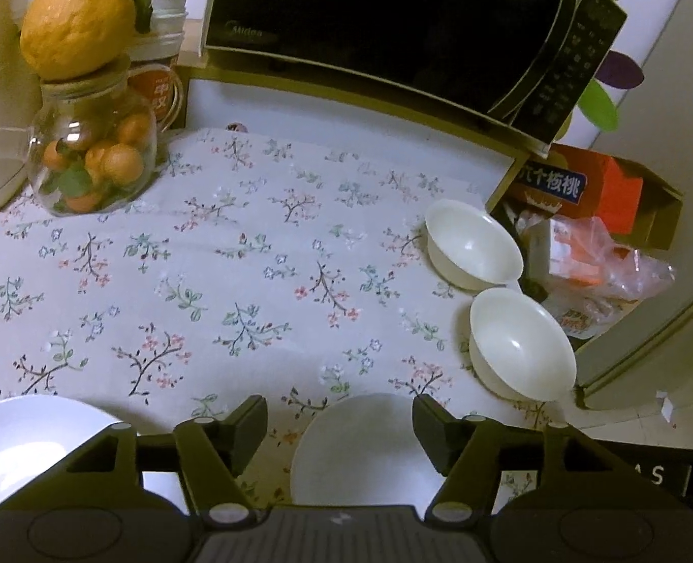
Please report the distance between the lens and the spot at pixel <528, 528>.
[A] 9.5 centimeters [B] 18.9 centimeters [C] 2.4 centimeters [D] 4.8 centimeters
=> D
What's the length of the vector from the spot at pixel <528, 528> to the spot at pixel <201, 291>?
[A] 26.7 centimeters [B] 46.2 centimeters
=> A
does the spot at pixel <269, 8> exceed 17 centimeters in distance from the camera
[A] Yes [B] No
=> A
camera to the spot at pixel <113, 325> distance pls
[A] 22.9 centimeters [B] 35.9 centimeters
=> A
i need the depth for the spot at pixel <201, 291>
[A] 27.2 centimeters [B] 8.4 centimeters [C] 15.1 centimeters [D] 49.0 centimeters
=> A
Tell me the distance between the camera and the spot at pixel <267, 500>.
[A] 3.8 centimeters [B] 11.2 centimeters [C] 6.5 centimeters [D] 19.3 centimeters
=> D
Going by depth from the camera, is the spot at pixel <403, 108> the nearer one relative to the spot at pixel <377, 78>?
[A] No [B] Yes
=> A
